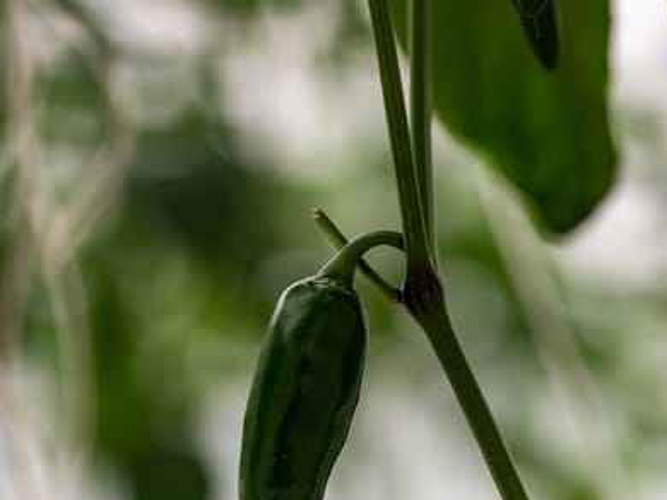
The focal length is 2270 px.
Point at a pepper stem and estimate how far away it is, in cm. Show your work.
Pixel: (356, 252)
Endpoints: (317, 276), (395, 232)
Size in the image = √((395 - 317)² + (276 - 232)²) = 90 px
Actual size ≈ 2.0 cm
Distance = focal length · actual size / size in the image = 2270 · 2.0 / 90 = 50.4 cm
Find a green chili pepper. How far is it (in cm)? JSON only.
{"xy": [301, 413], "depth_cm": 48.7}
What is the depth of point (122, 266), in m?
1.19
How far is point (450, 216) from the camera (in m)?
1.36
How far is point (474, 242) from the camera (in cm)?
133.0
